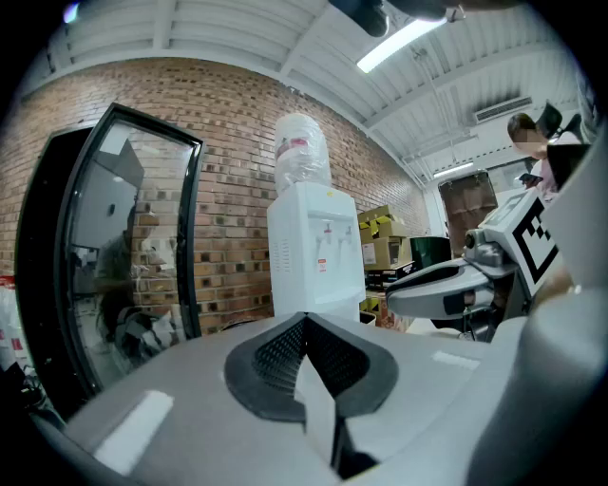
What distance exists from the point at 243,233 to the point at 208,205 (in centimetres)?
23.4

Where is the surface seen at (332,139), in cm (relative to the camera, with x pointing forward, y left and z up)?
(137.6, -32.9, 115.4)

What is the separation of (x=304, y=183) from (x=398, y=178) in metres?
3.145

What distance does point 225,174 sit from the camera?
0.700 metres

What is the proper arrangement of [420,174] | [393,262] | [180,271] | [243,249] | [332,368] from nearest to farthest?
1. [332,368]
2. [180,271]
3. [243,249]
4. [393,262]
5. [420,174]

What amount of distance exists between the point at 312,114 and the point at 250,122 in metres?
0.845

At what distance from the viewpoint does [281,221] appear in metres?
0.524

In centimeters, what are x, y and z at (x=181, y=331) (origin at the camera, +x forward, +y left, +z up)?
(29.4, 34.6, -25.6)

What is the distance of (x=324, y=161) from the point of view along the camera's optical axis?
1.891 feet

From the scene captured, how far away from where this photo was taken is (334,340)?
0.074 meters

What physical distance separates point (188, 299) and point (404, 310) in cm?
47.2

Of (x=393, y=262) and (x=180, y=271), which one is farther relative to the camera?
(x=393, y=262)

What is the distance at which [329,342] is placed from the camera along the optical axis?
0.255 feet

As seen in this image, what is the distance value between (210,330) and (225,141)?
41.83 inches

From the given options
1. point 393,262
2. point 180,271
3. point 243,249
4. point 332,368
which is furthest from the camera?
point 393,262

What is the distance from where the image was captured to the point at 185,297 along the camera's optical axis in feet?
1.032

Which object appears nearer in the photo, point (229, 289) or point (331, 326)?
point (331, 326)

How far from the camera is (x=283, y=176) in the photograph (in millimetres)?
533

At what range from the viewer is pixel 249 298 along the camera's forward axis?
0.682m

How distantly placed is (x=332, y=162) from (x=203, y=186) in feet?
3.681

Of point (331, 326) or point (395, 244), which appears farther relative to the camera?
point (395, 244)

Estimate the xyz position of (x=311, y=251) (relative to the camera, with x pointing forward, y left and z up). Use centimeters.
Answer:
(42.0, -2.3, -2.6)

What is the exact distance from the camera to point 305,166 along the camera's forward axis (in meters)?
0.528
